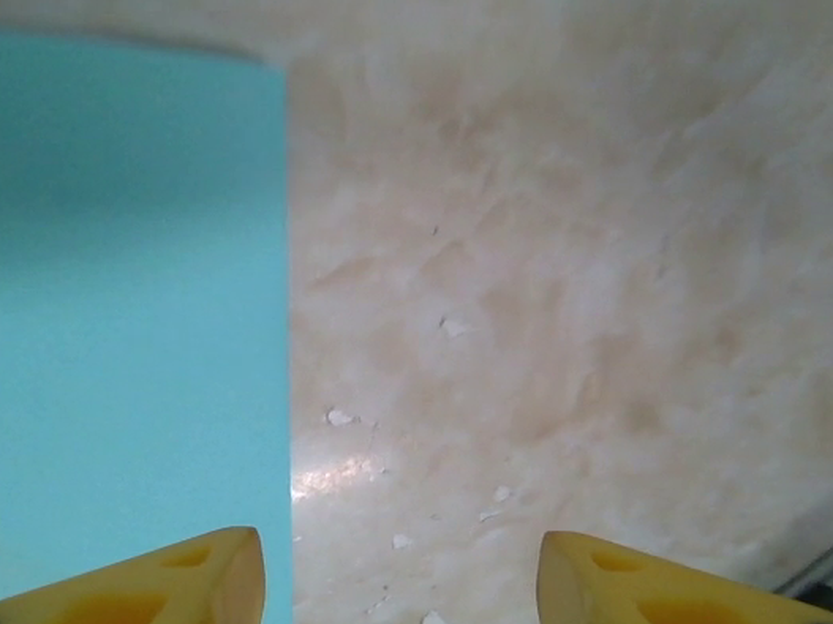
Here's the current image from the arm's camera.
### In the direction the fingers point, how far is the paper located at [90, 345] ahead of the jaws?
7.2 cm

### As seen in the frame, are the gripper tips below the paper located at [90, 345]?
Yes

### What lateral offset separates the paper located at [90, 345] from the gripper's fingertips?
Left by 8.0 cm

